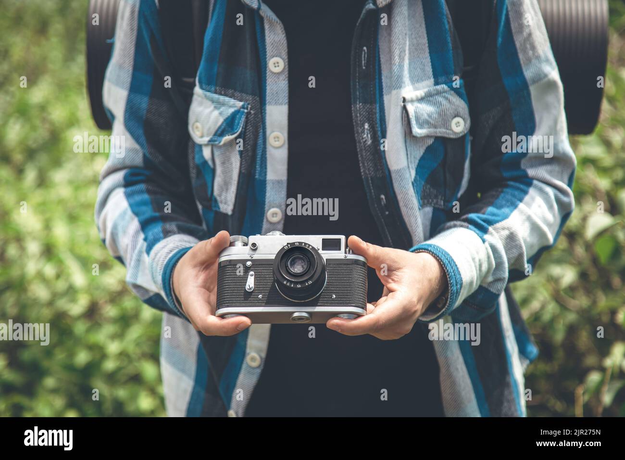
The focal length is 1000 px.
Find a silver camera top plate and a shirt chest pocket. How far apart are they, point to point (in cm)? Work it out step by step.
Silver camera top plate: pixel (281, 240), depth ≈ 95.2 cm
Shirt chest pocket: pixel (216, 147), depth ≈ 103.8 cm
Gap across the image ≈ 11.9 cm
Depth gap = 103.8 − 95.2 = 8.6 cm
Distance = √(gap across the image² + depth gap²) = √(11.9² + 8.6²) = 14.7 cm
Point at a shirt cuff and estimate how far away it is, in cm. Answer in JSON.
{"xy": [457, 266], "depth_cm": 95.0}
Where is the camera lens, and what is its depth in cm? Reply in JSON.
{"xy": [299, 272], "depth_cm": 92.9}
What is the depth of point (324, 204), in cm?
102.5
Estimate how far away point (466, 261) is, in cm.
95.6
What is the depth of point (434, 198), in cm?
101.9
